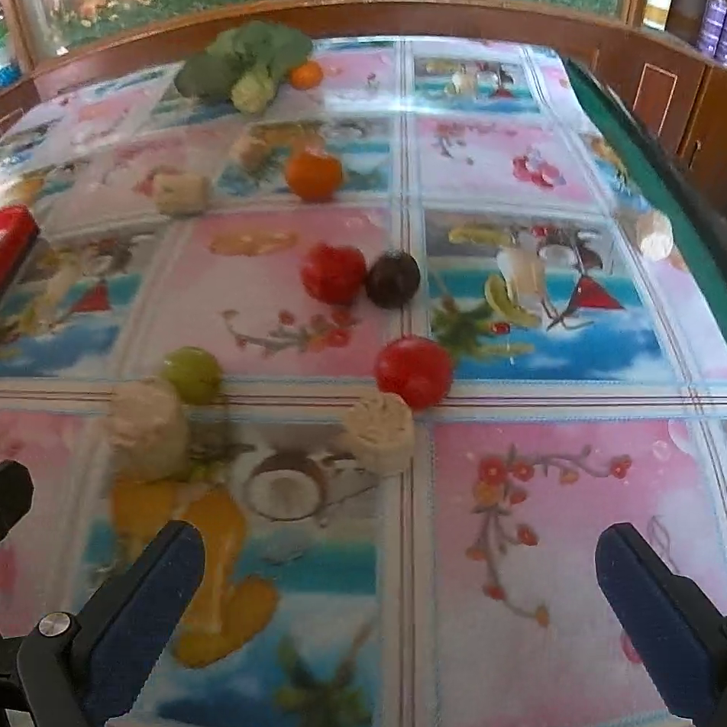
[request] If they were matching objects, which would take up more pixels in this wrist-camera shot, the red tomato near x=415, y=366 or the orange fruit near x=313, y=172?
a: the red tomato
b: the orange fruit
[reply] a
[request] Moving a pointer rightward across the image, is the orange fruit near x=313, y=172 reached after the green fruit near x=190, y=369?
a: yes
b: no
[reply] a
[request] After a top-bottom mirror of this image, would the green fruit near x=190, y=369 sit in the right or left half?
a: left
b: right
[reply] a
